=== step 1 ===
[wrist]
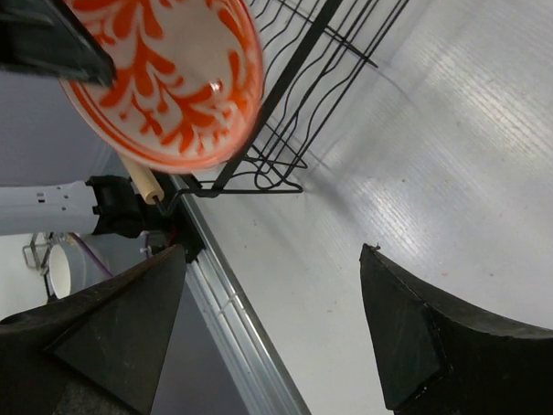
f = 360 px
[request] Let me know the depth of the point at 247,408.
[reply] 20 in.
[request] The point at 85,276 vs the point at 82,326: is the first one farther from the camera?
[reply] Yes.
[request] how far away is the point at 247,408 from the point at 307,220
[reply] 12 in.
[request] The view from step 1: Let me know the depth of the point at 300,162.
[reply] 19 in.
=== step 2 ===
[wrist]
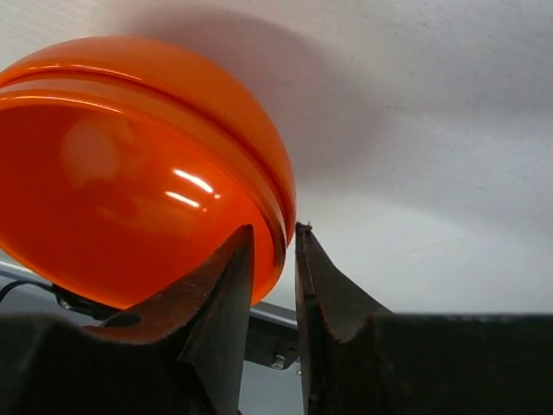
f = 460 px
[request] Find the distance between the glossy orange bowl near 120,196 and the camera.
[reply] 8 in.
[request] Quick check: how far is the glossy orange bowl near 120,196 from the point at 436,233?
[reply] 6 in.
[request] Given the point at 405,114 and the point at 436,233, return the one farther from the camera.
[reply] The point at 436,233.
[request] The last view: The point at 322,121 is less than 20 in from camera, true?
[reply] Yes.
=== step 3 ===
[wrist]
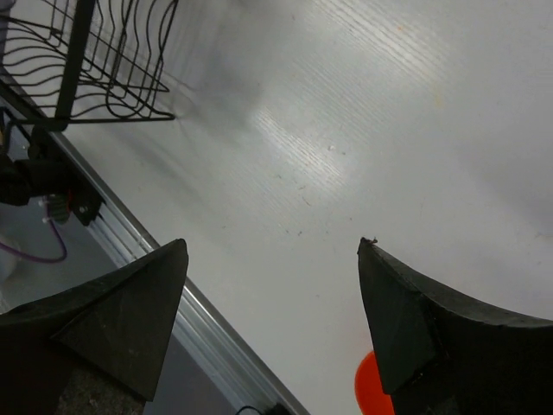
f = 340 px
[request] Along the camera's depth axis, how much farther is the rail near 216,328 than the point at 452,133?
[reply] 7 in.
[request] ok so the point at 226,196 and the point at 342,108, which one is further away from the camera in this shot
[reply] The point at 226,196.
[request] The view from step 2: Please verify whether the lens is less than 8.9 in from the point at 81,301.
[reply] No.
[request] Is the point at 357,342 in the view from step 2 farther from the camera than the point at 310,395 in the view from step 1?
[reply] No.
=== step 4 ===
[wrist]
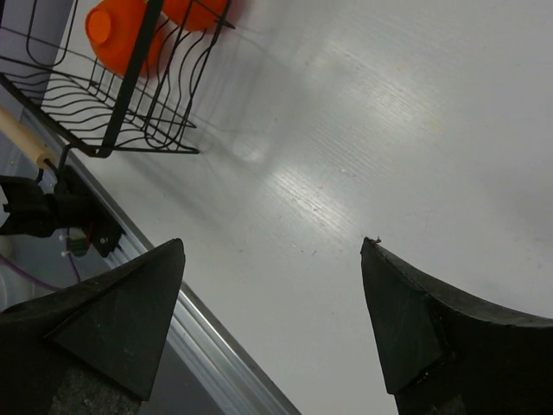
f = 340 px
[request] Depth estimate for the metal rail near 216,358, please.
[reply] 20 in.
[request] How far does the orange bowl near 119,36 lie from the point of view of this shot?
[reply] 18 in.
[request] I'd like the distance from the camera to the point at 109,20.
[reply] 18 in.
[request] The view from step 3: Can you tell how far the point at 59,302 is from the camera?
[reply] 3 in.
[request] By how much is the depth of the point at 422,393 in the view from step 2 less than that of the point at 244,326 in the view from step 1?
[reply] 20 in.
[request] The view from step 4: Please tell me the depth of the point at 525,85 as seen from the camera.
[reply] 12 in.
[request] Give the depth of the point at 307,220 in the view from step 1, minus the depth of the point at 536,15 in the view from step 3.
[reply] 8 in.
